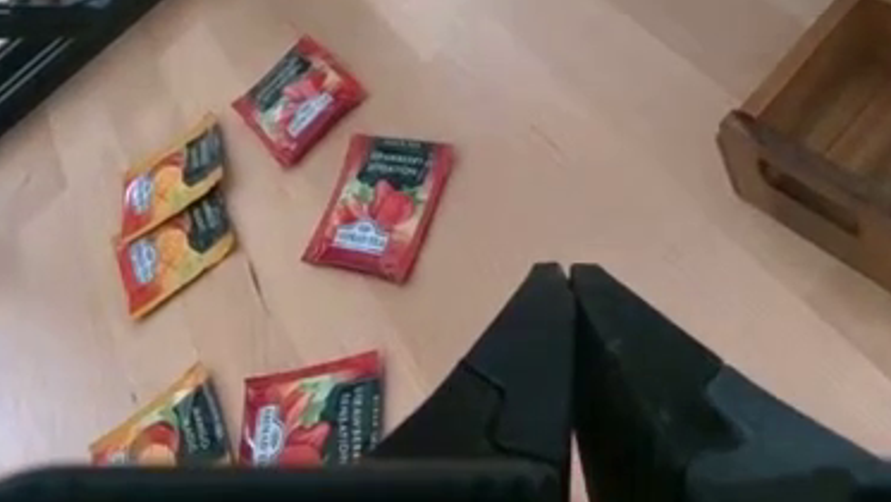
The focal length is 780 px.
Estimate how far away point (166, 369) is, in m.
0.410
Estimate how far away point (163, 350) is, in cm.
41.7
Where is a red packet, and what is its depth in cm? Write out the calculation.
Pixel: (369, 237)
Edges: (355, 269), (407, 138)
Size in pixels = √((407 − 355)² + (269 − 138)²) = 141 px
Actual size ≈ 7.5 cm
Distance from the camera = focal length × actual size ÷ size in pixels = 780 × 7.5 ÷ 141 = 41.5 cm
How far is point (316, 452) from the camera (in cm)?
34.5
